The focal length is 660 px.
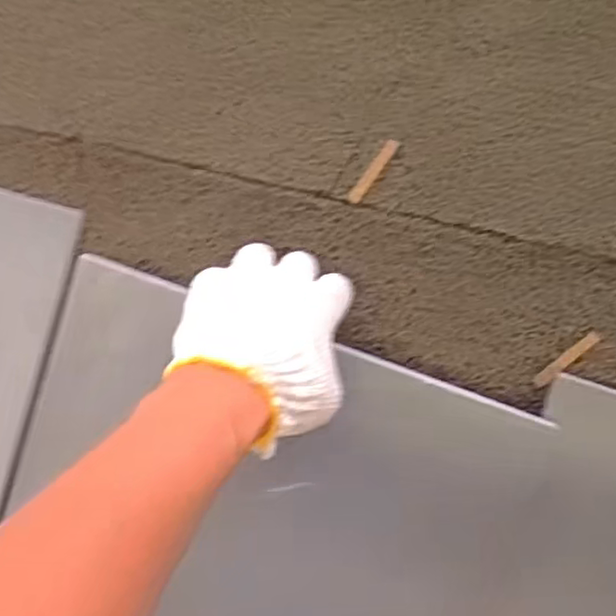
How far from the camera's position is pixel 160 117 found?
0.453m

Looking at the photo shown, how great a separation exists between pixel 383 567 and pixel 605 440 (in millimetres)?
209

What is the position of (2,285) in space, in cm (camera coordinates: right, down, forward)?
(-21.9, -1.6, 47.1)

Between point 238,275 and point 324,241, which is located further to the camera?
point 324,241

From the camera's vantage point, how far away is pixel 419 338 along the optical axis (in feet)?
1.434

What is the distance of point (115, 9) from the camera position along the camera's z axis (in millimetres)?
457

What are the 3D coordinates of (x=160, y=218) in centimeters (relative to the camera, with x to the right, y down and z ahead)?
(-10.3, -6.2, 45.5)

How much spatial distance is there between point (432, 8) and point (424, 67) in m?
0.041

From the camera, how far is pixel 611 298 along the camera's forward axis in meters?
0.430

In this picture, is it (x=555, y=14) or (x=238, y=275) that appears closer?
(x=238, y=275)

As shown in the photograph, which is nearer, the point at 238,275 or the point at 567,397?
the point at 238,275

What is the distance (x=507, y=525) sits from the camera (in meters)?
0.504

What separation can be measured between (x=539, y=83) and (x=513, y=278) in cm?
13.2

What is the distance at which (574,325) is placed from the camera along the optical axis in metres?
0.433

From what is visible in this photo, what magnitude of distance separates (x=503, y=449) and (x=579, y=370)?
109 millimetres

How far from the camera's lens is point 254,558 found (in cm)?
57.2

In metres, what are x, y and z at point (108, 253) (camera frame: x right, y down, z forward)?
(-0.140, -0.038, 0.461)

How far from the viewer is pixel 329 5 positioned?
451mm

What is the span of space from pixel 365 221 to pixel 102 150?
18.9 centimetres

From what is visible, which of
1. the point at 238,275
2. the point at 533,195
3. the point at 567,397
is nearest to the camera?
the point at 238,275

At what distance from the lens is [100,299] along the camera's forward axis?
1.338 ft

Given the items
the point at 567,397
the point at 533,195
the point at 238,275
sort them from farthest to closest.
1. the point at 567,397
2. the point at 533,195
3. the point at 238,275

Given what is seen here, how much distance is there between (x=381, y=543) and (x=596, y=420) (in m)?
0.205
